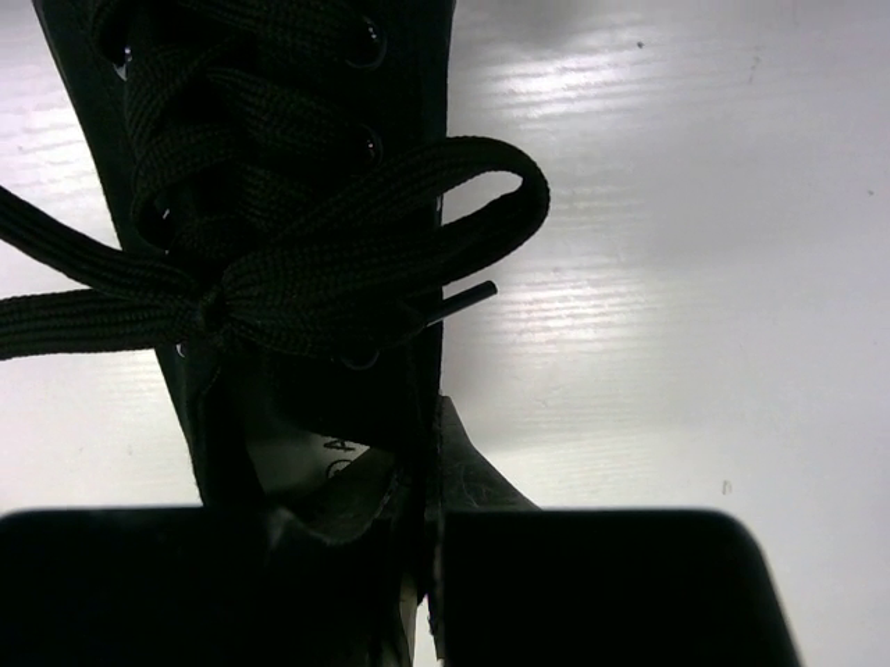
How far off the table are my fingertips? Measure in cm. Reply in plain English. I'd estimate 6.2 cm.
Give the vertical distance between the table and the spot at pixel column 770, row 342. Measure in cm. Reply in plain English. Its height is 0.0 cm.
